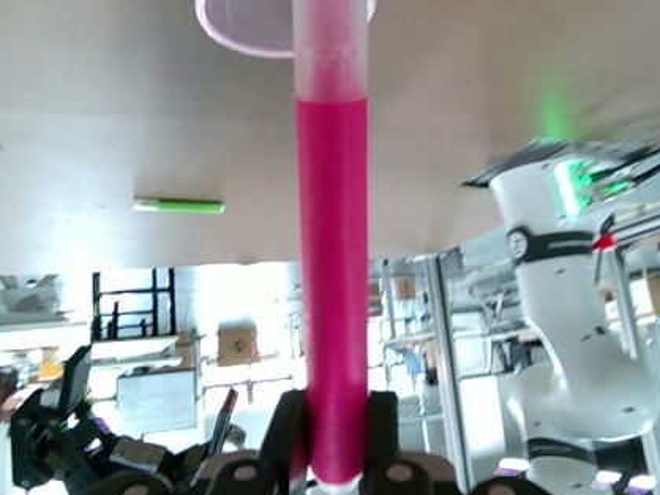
Of pixel (38, 236) and pixel (531, 195), the camera is closer to pixel (531, 195).
The depth gap between pixel (171, 32) and the farther pixel (16, 108) is 4 in.
In this image, the depth of pixel (596, 106) is roughly 28 in.
Of pixel (356, 163) and pixel (165, 64), the one nearer the lens is pixel (356, 163).
The 3D distance between pixel (356, 163) and pixel (38, 236) comes to 41 in.
The vector from pixel (171, 32) to pixel (16, 108) has a length of 8 in.
